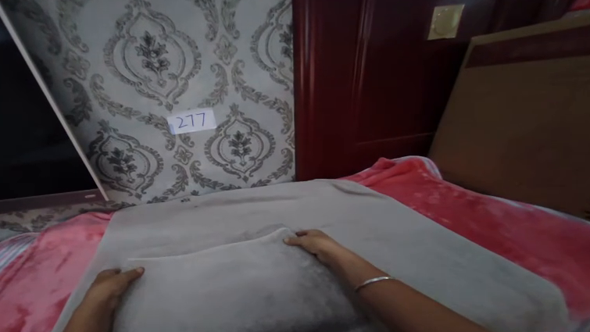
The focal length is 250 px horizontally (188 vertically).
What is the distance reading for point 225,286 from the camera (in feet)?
1.211

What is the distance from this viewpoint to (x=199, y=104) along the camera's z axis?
673 mm

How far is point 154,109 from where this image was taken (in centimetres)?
62.8

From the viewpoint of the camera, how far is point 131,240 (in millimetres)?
497

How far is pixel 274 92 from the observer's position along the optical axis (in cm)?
75.6

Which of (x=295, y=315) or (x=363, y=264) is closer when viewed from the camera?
(x=295, y=315)

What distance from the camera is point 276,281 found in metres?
0.397

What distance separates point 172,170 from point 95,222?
298mm

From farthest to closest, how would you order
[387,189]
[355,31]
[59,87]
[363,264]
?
1. [387,189]
2. [355,31]
3. [59,87]
4. [363,264]

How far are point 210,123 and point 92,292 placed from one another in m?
0.588

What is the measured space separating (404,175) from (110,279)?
89.6 cm

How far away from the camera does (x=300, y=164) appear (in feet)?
2.854

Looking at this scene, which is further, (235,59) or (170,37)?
(235,59)

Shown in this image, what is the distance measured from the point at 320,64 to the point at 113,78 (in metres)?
0.520

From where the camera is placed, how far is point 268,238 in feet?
1.702

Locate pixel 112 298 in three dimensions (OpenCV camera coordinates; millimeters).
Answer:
(-270, 261, 294)

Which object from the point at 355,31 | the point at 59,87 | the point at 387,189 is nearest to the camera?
the point at 59,87

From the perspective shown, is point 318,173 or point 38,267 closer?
point 38,267

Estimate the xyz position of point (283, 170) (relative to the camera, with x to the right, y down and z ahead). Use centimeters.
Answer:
(-4.4, 1.9, 87.4)

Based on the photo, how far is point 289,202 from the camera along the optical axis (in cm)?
72.1

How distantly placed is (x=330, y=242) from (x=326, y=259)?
0.127ft

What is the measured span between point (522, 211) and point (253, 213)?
2.091ft

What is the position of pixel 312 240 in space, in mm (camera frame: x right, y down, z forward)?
(31, 171, 442)
